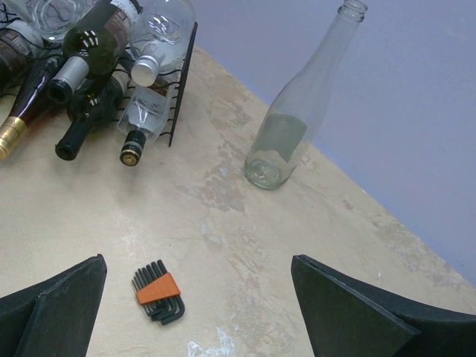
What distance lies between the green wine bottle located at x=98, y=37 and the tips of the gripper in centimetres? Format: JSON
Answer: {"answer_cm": 40.0}
